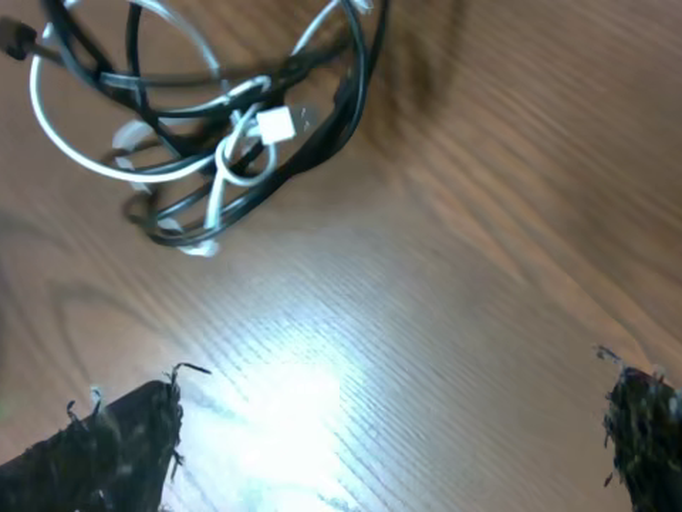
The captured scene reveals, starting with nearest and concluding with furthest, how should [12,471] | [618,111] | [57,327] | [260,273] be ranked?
[12,471] → [618,111] → [260,273] → [57,327]

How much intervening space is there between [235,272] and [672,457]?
0.290 metres

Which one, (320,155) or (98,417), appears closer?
(98,417)

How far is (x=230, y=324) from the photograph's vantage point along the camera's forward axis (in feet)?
1.089

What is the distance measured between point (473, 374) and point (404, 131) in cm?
16.2

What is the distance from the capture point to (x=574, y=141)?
0.269 meters

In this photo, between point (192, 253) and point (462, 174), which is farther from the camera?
point (192, 253)

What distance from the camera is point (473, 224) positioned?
28.5 cm

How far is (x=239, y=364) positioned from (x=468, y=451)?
0.537 ft

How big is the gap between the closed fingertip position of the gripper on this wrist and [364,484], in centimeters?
23.7

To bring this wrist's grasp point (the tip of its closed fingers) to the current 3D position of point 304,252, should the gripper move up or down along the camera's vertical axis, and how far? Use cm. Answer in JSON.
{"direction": "up", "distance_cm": 3.7}

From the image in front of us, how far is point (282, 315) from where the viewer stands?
32.1cm

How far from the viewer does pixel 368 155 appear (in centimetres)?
30.5

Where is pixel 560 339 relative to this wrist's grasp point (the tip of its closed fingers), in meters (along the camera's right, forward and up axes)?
(0.125, 0.174, -0.016)

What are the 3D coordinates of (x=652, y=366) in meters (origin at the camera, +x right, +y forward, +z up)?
(0.182, 0.253, -0.065)

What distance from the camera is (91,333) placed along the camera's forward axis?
14.41 inches

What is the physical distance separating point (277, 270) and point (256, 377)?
0.075 metres

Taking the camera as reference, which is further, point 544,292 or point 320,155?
point 320,155

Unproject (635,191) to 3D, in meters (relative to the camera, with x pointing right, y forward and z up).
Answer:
(0.175, 0.258, 0.038)

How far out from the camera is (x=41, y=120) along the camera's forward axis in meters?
0.378

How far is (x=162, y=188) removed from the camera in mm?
350

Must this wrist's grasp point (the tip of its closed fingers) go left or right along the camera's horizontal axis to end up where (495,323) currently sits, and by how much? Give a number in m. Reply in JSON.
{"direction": "right", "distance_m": 0.088}

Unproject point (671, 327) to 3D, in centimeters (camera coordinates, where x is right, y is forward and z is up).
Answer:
(19.2, 25.1, -4.2)

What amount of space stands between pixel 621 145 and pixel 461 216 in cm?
10.4

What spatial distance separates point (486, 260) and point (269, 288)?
147 millimetres

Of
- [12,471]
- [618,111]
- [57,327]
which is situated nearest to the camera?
[12,471]

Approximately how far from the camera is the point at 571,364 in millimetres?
266
